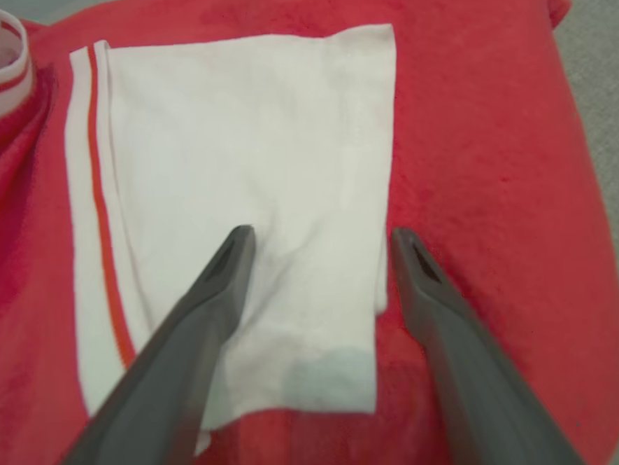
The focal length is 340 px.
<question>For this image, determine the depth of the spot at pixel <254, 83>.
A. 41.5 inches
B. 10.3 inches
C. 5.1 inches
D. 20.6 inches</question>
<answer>C</answer>
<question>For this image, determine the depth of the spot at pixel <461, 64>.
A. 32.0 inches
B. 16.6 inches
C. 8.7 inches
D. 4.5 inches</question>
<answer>D</answer>
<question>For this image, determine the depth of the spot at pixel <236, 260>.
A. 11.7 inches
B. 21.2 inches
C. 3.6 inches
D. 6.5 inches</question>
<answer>C</answer>
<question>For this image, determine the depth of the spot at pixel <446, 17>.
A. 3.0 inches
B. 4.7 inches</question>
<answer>B</answer>
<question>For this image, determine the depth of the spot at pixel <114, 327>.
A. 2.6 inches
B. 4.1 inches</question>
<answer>B</answer>
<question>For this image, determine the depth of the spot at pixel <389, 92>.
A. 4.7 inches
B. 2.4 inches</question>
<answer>A</answer>
